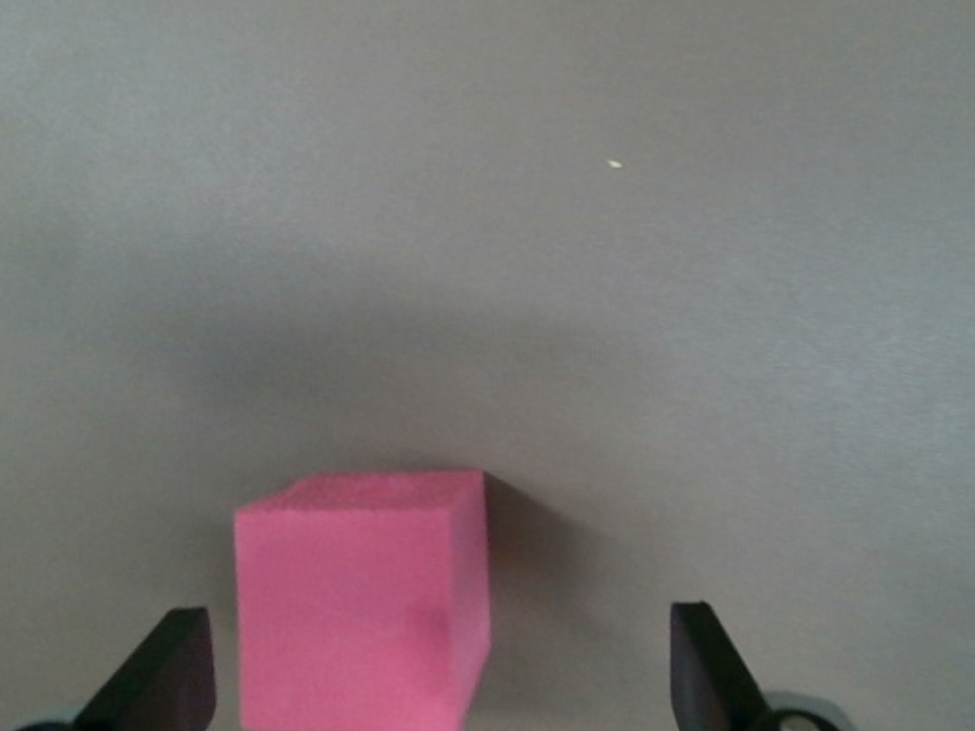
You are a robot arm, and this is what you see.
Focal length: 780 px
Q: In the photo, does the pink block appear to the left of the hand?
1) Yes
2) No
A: 1)
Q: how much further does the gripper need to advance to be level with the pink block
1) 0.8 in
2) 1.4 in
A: 2)
